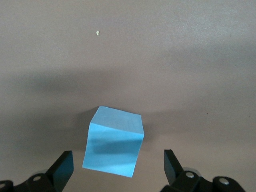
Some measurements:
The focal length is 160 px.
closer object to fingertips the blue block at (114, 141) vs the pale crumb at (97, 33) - The blue block
